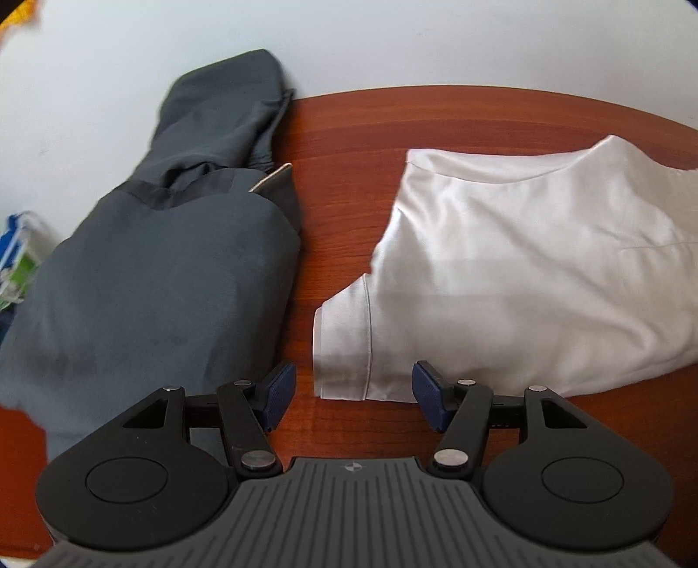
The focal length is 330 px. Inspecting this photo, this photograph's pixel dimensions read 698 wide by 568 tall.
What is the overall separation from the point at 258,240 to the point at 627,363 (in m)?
0.283

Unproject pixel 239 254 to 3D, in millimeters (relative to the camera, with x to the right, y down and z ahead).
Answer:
(-74, -23, 200)

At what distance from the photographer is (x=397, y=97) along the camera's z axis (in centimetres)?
39.7

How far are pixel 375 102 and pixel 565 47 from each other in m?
0.311

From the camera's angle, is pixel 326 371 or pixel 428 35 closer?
pixel 326 371

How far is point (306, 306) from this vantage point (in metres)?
0.254

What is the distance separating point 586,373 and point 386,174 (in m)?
0.256

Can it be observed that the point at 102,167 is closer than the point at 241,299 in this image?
No

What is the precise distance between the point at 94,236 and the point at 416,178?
279 millimetres

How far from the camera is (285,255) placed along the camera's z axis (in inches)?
8.62

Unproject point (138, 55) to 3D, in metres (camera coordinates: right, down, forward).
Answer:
(-0.372, -0.403, 0.358)

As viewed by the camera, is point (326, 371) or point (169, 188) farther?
point (169, 188)

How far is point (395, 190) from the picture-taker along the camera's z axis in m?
0.300

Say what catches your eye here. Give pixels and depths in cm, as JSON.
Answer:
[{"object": "white shirt", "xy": [515, 271], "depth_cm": 23.0}, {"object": "dark grey garment", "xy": [152, 279], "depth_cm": 19.5}, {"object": "brown wooden table", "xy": [344, 144], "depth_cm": 35.3}]

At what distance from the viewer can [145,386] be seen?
149 mm

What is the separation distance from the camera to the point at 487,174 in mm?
264

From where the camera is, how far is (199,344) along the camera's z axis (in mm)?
168

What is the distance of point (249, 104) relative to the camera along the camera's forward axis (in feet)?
1.177
